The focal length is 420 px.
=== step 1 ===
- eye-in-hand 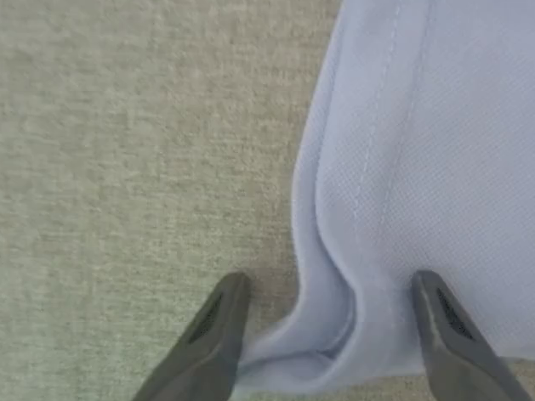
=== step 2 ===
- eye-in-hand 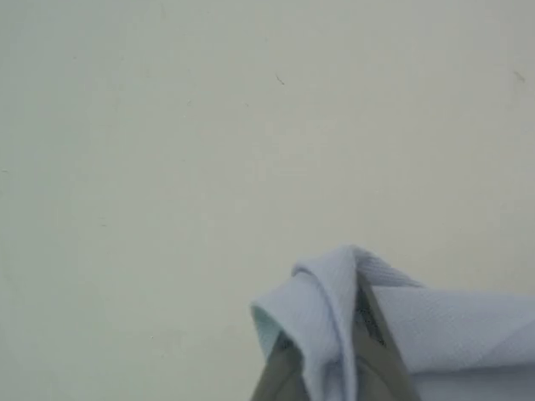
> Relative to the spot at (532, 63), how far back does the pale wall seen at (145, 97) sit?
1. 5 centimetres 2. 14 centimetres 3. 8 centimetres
3.
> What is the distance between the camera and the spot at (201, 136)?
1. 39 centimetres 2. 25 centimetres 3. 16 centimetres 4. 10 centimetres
1.
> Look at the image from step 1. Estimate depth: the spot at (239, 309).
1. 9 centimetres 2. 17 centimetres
1.
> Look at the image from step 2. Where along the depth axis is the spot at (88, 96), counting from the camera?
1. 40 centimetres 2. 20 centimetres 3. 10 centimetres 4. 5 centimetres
1.
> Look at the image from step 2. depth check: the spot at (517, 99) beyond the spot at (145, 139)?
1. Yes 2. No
2.
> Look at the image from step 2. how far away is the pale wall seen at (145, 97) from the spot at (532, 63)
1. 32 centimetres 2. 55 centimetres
1.
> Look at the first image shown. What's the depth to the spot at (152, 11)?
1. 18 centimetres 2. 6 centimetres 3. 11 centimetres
3.
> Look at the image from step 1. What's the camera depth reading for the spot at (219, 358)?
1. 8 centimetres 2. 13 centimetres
1.
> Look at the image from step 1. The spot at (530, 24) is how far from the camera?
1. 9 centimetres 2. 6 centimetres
1.
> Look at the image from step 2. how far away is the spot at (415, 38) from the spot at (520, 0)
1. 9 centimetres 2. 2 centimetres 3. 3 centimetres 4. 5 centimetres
1.
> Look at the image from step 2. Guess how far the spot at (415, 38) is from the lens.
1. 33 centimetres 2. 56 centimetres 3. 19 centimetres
1.
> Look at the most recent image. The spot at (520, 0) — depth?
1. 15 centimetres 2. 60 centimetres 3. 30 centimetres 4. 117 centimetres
3.
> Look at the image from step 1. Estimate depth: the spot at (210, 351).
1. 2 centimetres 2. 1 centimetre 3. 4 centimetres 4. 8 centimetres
4.
